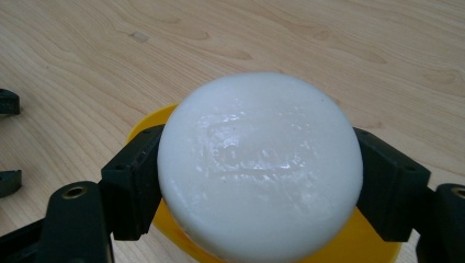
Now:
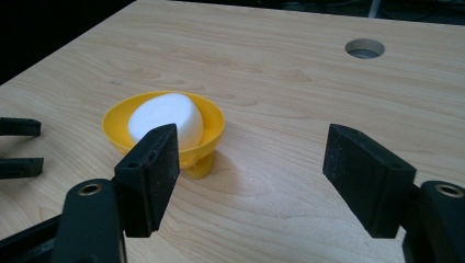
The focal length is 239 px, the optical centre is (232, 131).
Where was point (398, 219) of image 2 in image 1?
on the gripper
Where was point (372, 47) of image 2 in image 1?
out of view
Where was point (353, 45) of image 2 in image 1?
out of view
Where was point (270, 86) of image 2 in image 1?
[403, 94]
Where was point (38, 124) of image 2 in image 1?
[15, 98]
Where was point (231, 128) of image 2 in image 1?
hidden
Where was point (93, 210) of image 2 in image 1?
on the gripper
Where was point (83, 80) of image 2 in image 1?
[88, 23]
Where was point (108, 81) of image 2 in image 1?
[125, 32]
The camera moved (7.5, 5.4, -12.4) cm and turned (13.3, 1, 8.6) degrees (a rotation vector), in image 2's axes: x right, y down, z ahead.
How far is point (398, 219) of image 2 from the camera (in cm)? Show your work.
In image 1: it moves with the camera, so can't triangulate
Estimated depth: about 7.2 cm
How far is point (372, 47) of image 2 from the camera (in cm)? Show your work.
In image 1: out of view, so can't triangulate
Estimated depth: about 34.5 cm
